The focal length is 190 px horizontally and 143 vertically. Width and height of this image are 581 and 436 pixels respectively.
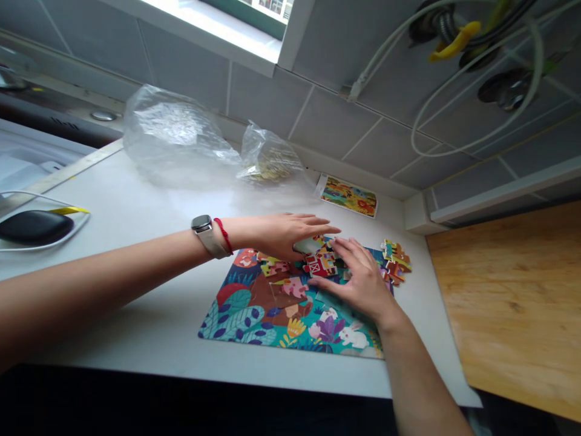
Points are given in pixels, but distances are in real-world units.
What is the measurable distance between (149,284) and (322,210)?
1.106 ft

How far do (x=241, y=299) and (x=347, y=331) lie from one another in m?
0.180

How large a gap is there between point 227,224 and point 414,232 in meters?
0.474

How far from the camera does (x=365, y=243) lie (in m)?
0.415

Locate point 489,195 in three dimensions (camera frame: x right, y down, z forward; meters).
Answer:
(0.403, -0.061, 0.357)

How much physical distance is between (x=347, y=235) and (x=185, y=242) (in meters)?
0.312

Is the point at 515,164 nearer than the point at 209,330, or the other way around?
the point at 209,330

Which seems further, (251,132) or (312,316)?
(251,132)

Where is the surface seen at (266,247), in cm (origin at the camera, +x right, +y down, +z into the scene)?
(-2.9, 4.8, 24.0)

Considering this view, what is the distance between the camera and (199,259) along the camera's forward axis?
20.6 centimetres

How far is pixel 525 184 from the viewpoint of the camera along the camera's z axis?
0.306 meters

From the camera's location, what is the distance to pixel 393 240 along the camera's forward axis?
444 mm

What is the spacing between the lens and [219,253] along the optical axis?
21.2 centimetres

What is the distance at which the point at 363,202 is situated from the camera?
18.94 inches

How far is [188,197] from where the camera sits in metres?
0.353

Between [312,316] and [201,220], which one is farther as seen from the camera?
[312,316]

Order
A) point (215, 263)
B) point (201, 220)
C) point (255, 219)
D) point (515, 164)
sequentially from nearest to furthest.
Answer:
point (201, 220) → point (255, 219) → point (215, 263) → point (515, 164)

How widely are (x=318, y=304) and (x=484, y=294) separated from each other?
0.315 meters

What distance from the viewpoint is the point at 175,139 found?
11.88 inches

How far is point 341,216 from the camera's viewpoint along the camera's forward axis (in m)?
0.439

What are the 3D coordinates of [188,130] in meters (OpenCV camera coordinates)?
(-0.171, -0.196, 0.319)

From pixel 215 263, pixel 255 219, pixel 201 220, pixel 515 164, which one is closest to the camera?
pixel 201 220

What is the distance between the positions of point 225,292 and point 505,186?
550mm
